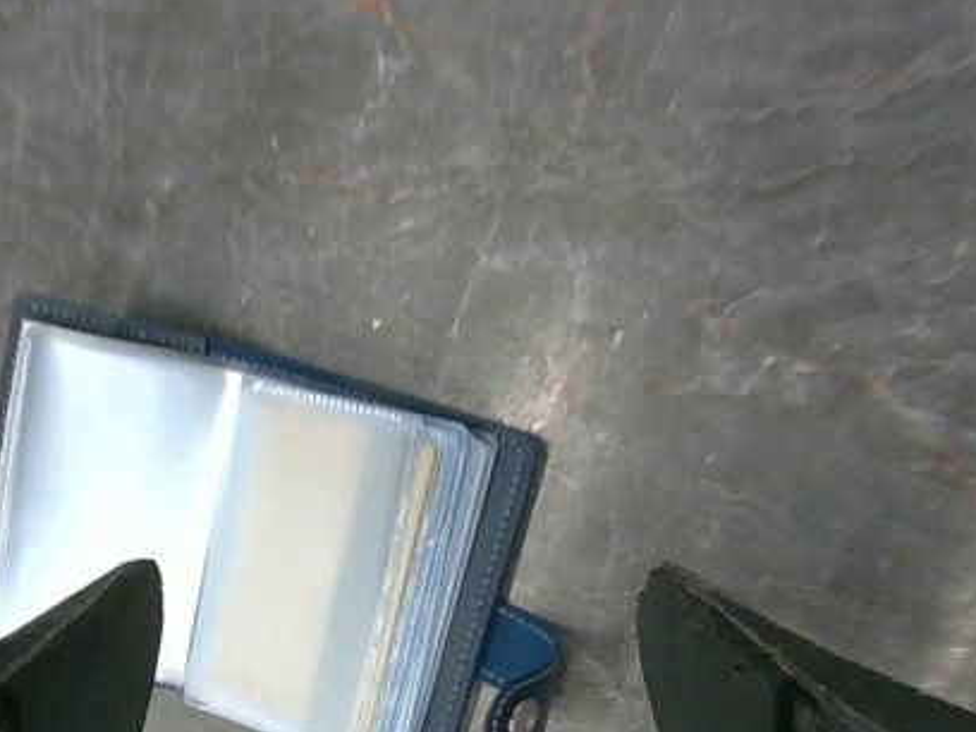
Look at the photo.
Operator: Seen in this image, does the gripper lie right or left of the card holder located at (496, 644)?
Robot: Left
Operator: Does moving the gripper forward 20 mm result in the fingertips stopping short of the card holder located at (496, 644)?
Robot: Yes
